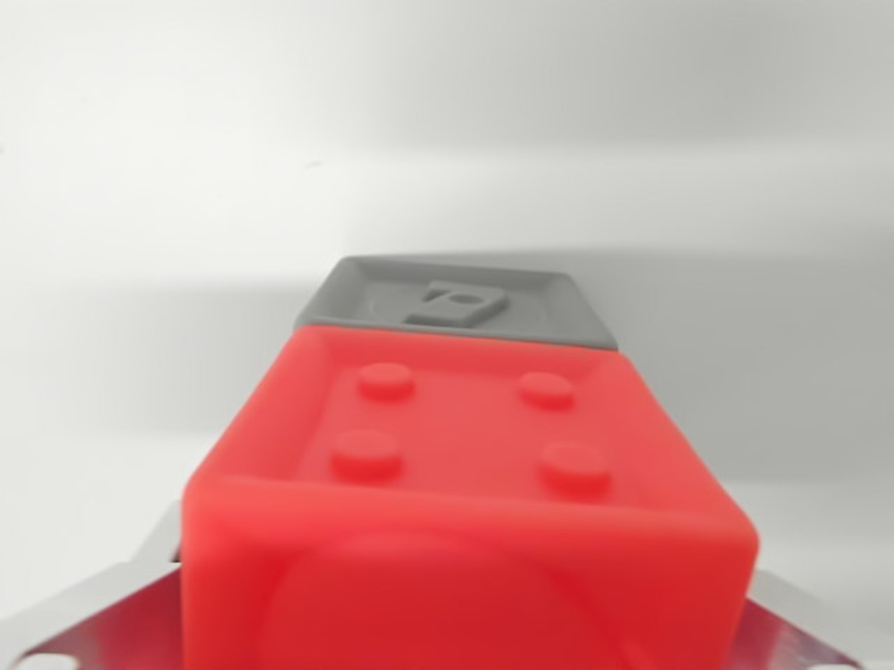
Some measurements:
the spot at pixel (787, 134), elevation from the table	0 mm
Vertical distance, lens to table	164 mm
